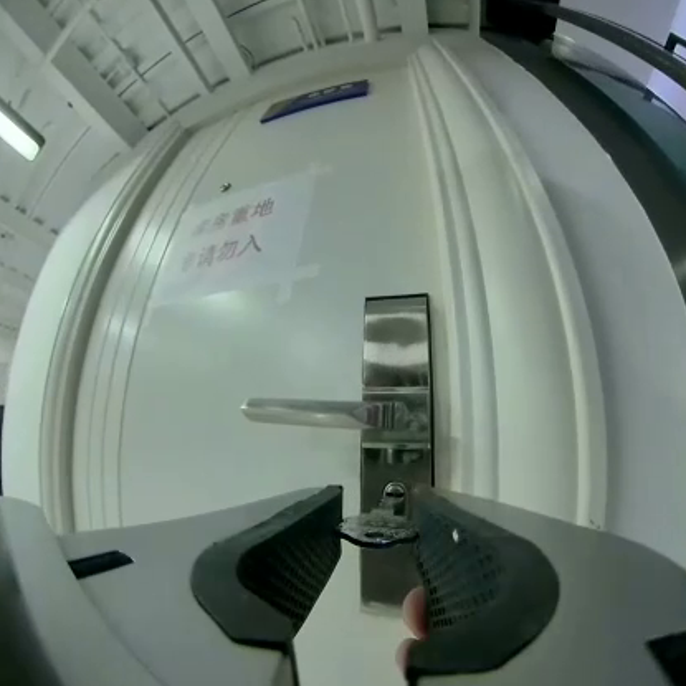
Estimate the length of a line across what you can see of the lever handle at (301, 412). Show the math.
Actual size ≈ 14.2 cm
Endpoints: (241, 411), (405, 416)
Apparent size = √((405 − 241)² + (416 − 411)²) = 164 px
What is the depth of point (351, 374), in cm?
25.1
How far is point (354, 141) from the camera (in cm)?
35.8
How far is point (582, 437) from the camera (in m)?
0.146
